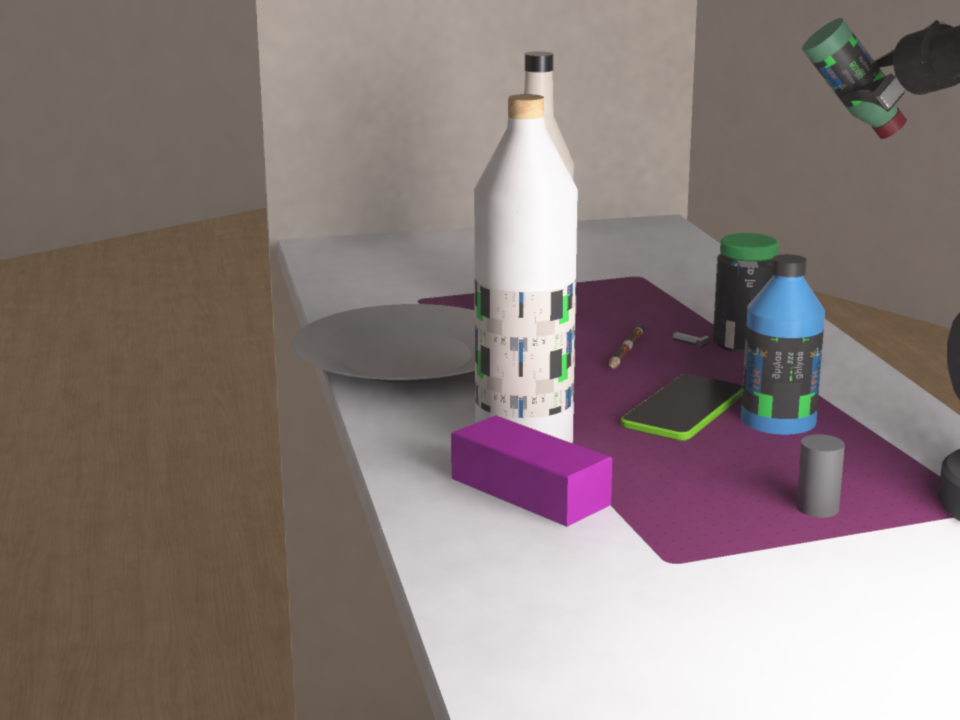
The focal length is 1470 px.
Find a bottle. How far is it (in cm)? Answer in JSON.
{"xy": [851, 74], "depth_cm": 135.5}
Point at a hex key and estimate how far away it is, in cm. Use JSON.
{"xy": [691, 339], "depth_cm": 157.2}
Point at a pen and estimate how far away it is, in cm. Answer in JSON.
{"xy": [626, 346], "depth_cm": 154.3}
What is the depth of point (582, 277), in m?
1.807
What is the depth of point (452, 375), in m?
1.433
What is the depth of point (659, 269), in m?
1.837
